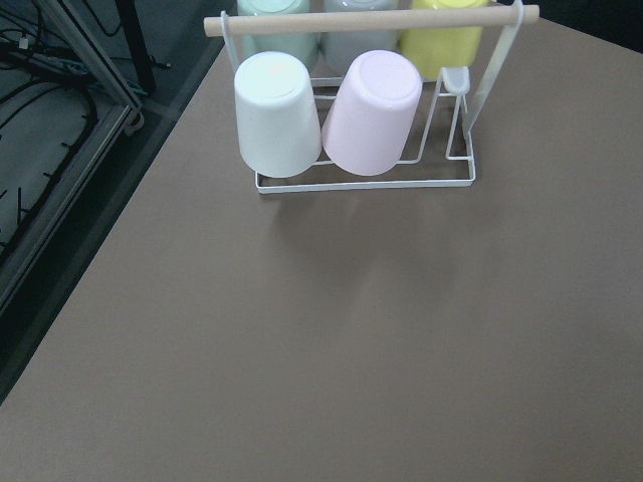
For pixel x=356, y=61 versus pixel x=201, y=168, the deeper object is pixel x=201, y=168.
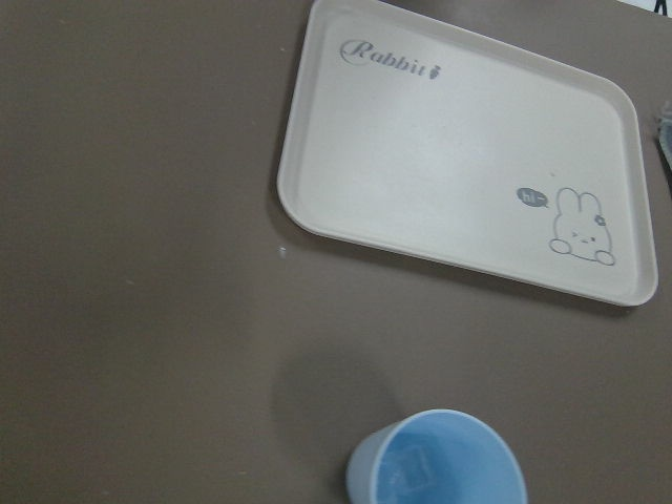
For pixel x=36, y=447 versus pixel x=519, y=313, the deeper object is pixel x=519, y=313.
